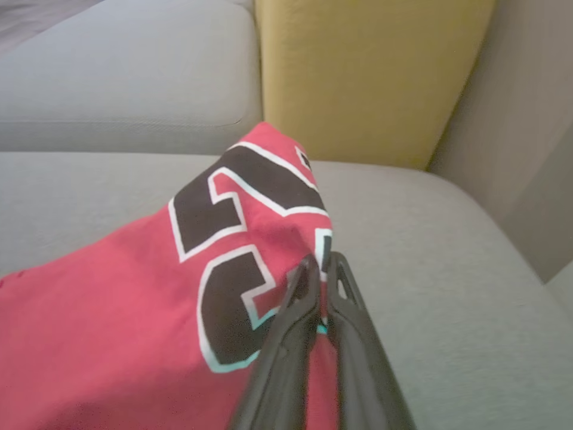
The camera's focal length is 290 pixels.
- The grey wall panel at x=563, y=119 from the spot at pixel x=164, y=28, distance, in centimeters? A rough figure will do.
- around 90 centimeters
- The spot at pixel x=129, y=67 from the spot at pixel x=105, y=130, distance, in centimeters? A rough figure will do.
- around 16 centimeters
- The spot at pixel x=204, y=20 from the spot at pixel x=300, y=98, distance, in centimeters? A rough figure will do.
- around 69 centimeters
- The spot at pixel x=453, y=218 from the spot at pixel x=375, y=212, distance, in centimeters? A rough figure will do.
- around 10 centimeters
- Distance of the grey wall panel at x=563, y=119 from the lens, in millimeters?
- around 318 millimeters
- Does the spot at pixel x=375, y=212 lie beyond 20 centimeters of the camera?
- yep
